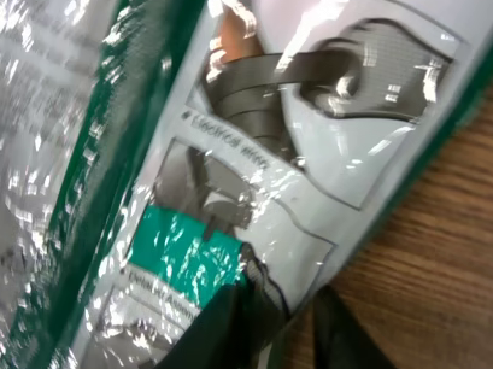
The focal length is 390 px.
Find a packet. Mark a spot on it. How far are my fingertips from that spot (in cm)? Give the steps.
Where the fingertips would meet: at (276, 303), depth ≈ 9.5 cm
Packet: at (357, 35), depth ≈ 8.7 cm
Ahead = object depth − fingertip depth = 8.7 − 9.5 = -0.8 cm
Right of the fingertips ≈ 1.8 cm
Down from the fingertips ≈ -6.2 cm
Straight-line distance = √(ahead² + right² + down²) = √((-0.8)² + 1.8² + (-6.2)²) = 6.5 cm
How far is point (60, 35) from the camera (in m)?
0.11
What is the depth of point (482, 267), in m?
0.09
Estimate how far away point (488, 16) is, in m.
0.08
